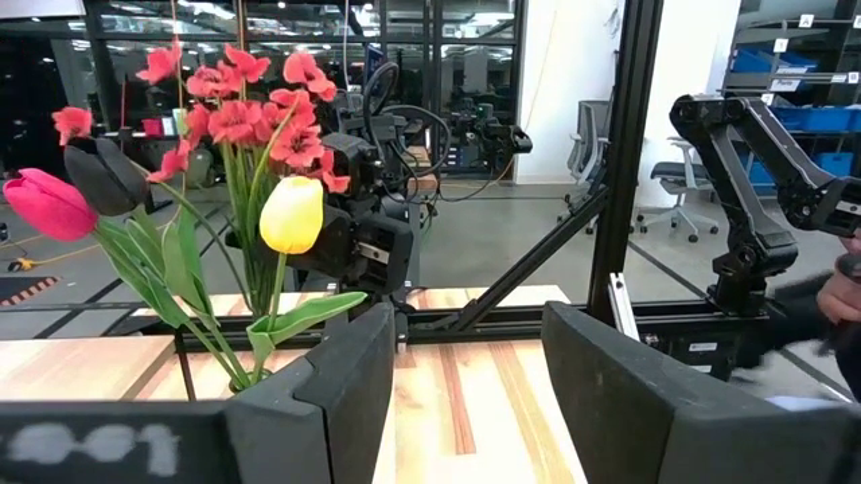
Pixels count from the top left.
If the gripper moves 6.8 cm in the direction it points, is it still short of the dark tulip near 109,180, or not?
yes
Q: how far are the fingertips from the red tulip near 46,200 (cm)?
~27.8 cm
If the gripper were to line up with the dark tulip near 109,180, would it shift left or right?
left
